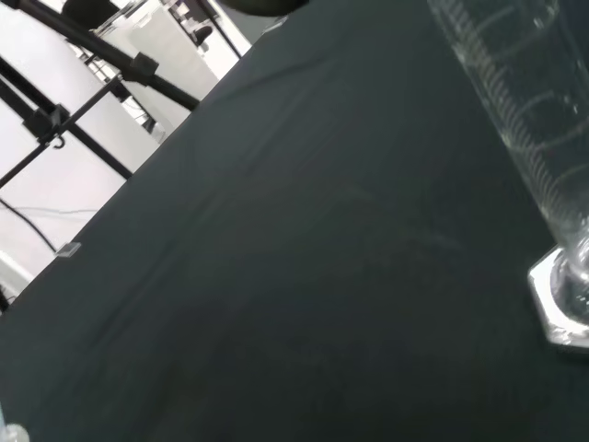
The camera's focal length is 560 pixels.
- From the camera, how far is the surface at (396, 264) (cm)? Format: JSON
- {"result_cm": 26.8}
- Given the surface at (213, 233) and the surface at (355, 413), return the one farther from the camera. Format: JSON
- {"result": "surface at (213, 233)"}
- Between the surface at (111, 213) and the surface at (396, 264), how far is it (cm)? Format: JSON
- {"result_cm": 42.3}
- how far past the surface at (111, 213) is the surface at (18, 273), depth-wise
I need it in cm. Format: JSON
- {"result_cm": 154.3}
- How far is the surface at (291, 245) from where the picture was taken (cm)? Format: JSON
- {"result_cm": 33.8}
- does the surface at (94, 243) exceed 20cm in distance from the camera
Format: JSON
- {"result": true}
- What's the distance between the surface at (94, 243) and the surface at (291, 245) (cm)? Format: JSON
- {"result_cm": 30.6}
